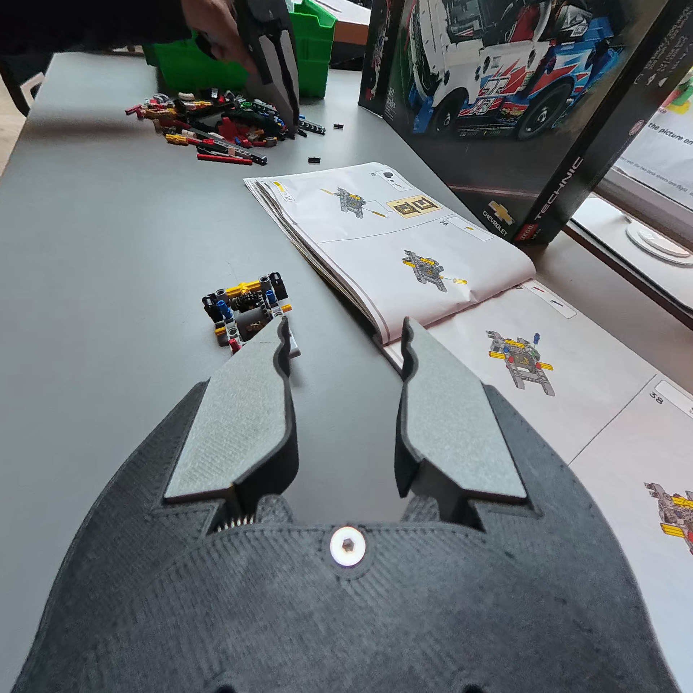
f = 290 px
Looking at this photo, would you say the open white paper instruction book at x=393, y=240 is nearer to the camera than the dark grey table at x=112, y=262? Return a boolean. false
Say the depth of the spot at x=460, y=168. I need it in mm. 373 millimetres
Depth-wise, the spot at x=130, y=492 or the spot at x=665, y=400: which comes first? the spot at x=130, y=492
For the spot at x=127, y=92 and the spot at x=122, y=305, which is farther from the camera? the spot at x=127, y=92
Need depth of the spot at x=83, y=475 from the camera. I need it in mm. 147 millimetres
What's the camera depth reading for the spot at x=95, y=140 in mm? 345 millimetres
